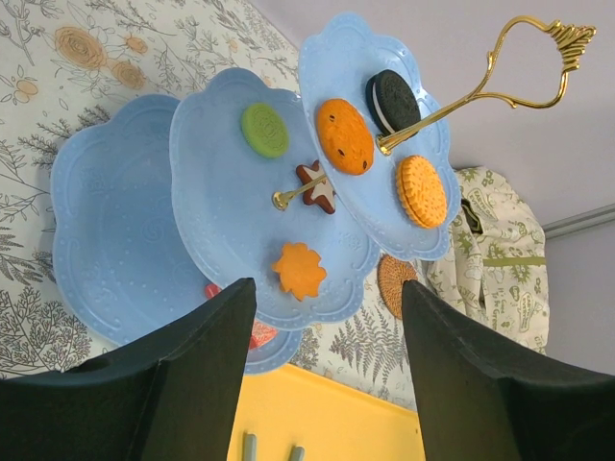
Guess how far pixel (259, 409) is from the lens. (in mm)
Roughly 366 millimetres.
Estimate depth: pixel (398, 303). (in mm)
Looks like 568 millimetres.
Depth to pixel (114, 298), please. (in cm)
Somewhere near 30.9 centimetres.
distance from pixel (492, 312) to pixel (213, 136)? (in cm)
The distance is about 59.9 centimetres.
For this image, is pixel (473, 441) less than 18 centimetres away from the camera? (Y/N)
Y
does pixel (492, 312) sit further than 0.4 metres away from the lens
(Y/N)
Y
